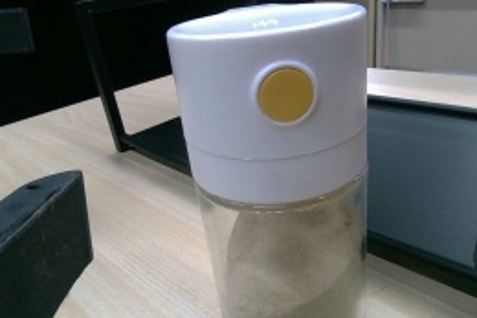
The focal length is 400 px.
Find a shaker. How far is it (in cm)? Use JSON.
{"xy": [268, 59], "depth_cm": 10.9}
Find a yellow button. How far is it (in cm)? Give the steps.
Pixel: (285, 92)
Edge pixels: (286, 68), (286, 122)
Size in the image = 122 - 68 = 54 px
Real size ≈ 1.5 cm
Distance from the camera = focal length × real size / size in the image = 400 × 1.5 / 54 = 11.1 cm
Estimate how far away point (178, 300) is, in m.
0.22
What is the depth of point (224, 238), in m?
0.15
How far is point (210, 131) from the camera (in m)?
0.12
